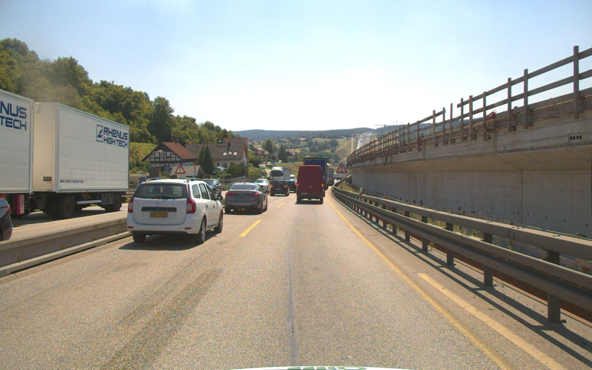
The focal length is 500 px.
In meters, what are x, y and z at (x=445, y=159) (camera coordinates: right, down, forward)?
(6.94, -1.04, 23.83)

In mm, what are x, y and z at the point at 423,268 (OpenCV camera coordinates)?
(2254, 1517, 9182)

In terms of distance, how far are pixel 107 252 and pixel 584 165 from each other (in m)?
12.6

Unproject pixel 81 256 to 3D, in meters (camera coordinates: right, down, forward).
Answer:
(-4.37, 1.41, 9.90)

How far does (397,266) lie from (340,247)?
104 inches

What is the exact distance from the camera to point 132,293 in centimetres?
672

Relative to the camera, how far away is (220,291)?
6958mm

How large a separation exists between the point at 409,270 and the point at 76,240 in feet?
22.4

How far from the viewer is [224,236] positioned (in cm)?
1379

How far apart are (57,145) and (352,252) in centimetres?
1315

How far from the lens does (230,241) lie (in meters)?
12.7

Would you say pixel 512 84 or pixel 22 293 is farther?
pixel 512 84

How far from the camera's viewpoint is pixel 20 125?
1553cm

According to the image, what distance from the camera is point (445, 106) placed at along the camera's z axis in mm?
23422

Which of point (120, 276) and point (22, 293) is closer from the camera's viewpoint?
point (22, 293)

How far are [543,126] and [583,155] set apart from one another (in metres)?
1.59

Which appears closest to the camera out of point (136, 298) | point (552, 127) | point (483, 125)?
point (136, 298)

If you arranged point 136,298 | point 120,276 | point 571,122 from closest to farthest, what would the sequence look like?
1. point 136,298
2. point 120,276
3. point 571,122

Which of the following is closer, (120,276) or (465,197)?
(120,276)

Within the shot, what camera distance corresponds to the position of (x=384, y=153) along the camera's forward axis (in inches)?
1604

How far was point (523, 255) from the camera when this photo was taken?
583 centimetres

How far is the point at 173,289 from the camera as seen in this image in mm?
7047

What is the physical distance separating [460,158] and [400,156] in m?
12.5
